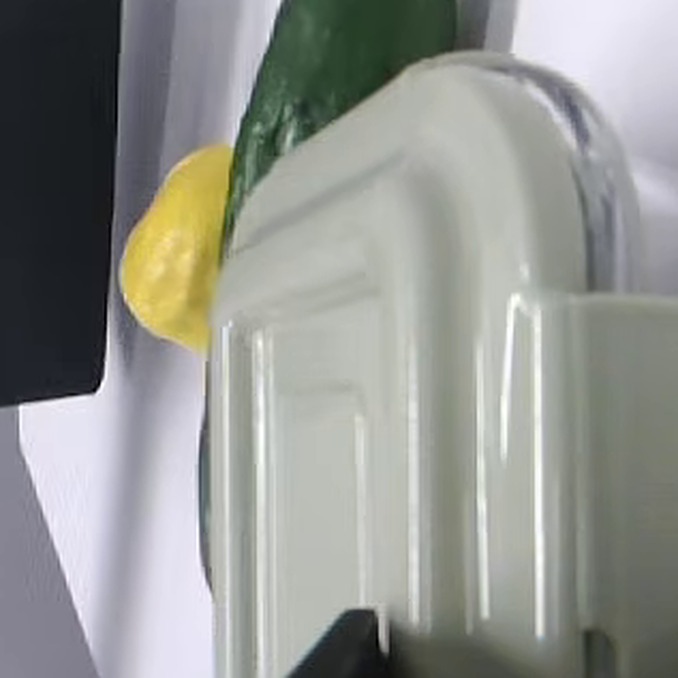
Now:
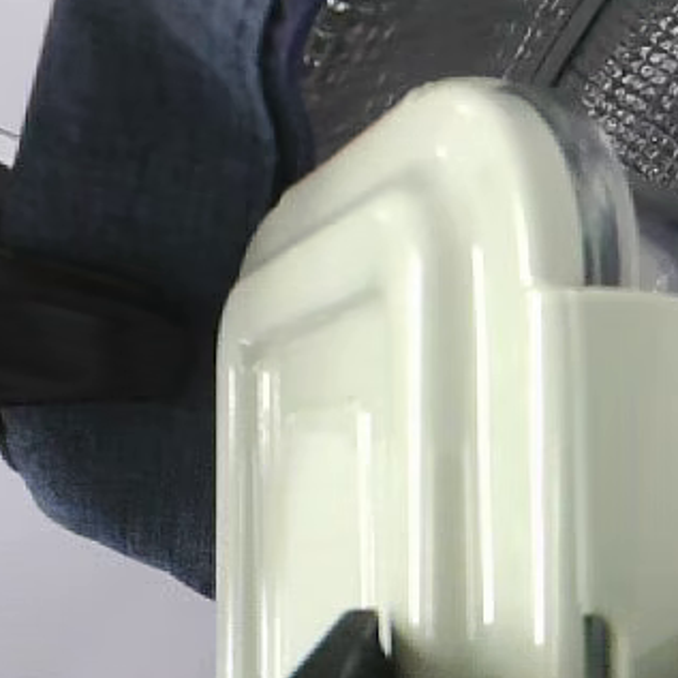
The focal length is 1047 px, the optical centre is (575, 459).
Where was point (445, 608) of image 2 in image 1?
moved
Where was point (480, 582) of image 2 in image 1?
moved
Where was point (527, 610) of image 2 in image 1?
moved
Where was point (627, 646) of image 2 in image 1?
moved
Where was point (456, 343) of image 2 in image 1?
moved
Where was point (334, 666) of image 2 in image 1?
on the gripper
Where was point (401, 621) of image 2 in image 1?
moved
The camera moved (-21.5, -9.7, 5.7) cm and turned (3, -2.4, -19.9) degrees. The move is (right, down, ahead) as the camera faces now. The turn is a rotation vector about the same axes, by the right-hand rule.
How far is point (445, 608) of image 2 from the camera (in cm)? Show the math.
Same point in image 1: it moved, so can't triangulate
Depth ≈ 10.2 cm
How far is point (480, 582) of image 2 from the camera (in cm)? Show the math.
Same point in image 1: it moved, so can't triangulate
Depth ≈ 10.1 cm
